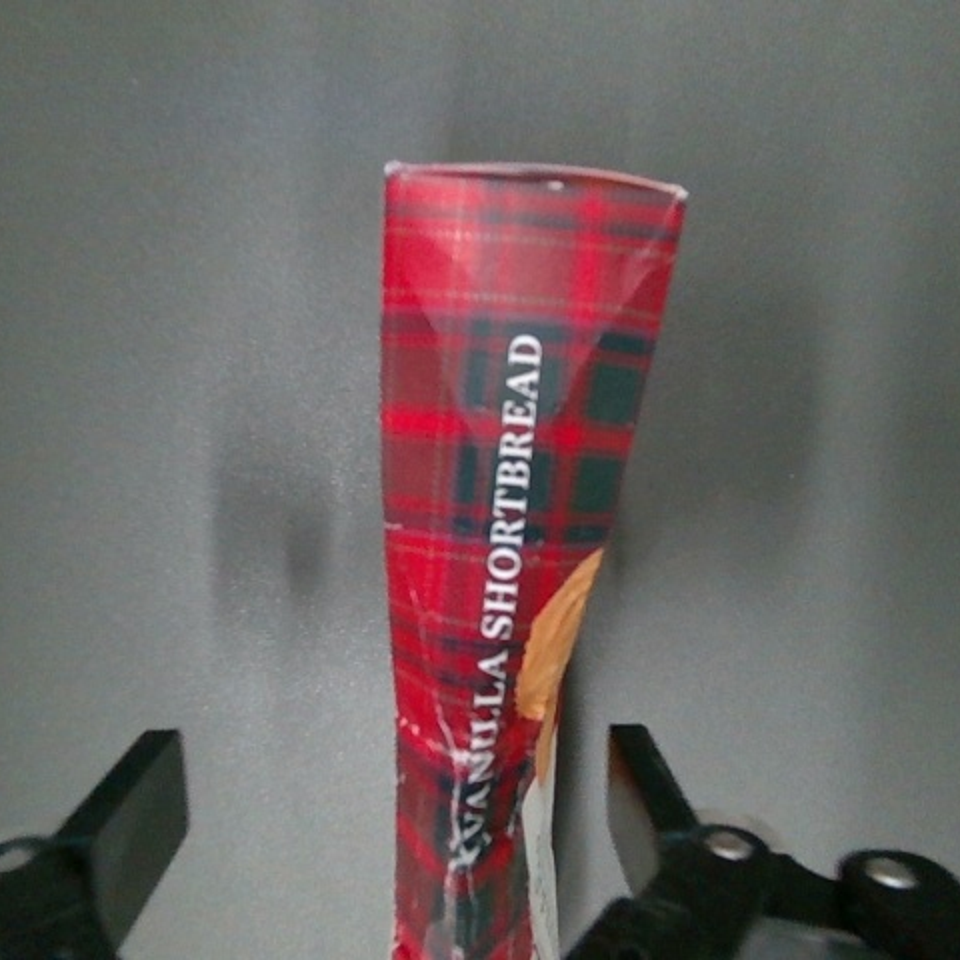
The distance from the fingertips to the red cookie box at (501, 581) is 7.6 cm.
